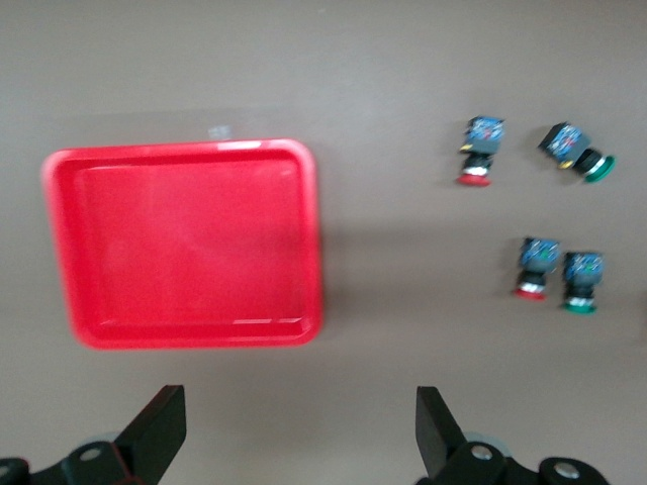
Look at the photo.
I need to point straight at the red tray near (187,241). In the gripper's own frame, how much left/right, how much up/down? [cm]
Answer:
Left 17.3 cm; up 3.8 cm
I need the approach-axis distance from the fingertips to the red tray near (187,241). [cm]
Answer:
35.4 cm
